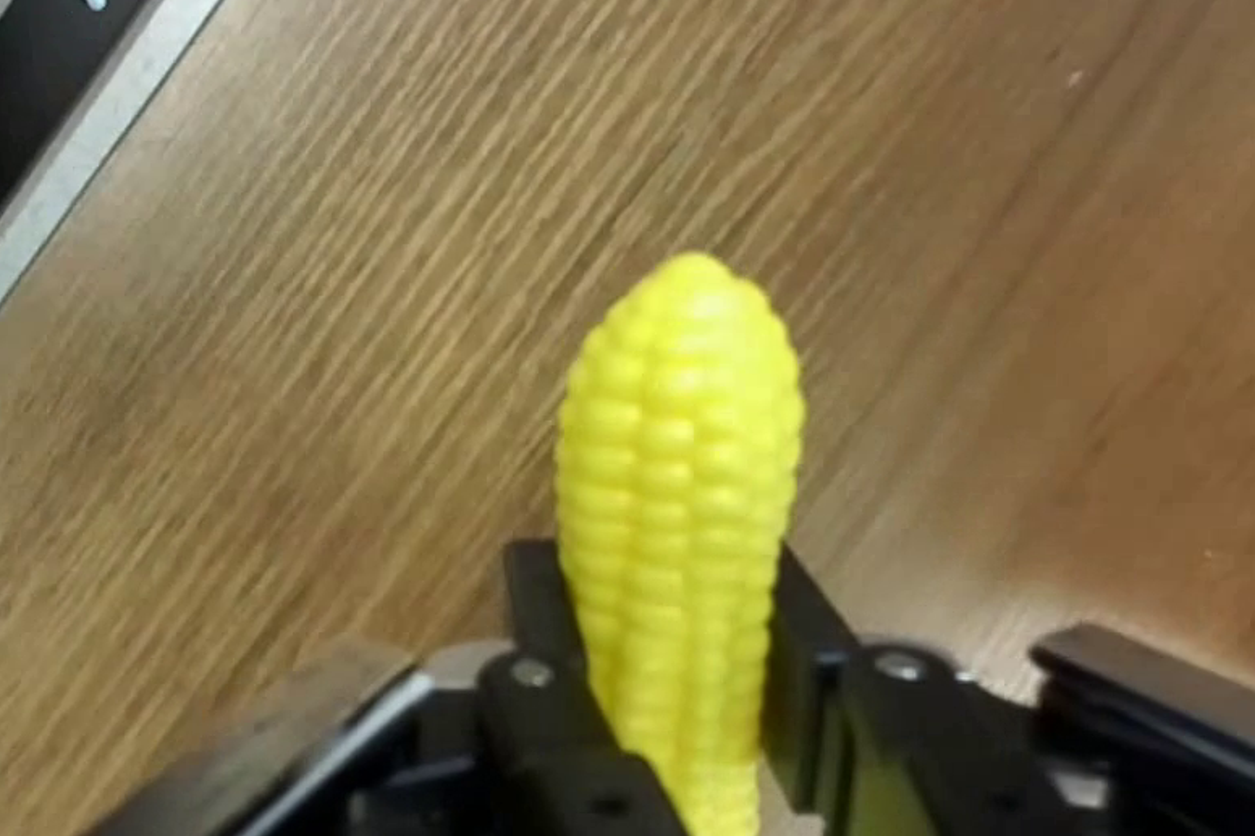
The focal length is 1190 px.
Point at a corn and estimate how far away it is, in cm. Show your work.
Position in the image: (680, 406)
Edge pixels: (560, 549), (776, 573)
Span in the image = sqrt((776 - 560)^2 + (573 - 549)^2) = 217 px
Actual span: about 2.7 cm
Depth = focal length * actual span / span in the image = 1190 * 2.7 / 217 = 14.8 cm
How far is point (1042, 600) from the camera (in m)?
0.247
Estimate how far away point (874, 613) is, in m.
0.241
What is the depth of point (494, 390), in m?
0.221
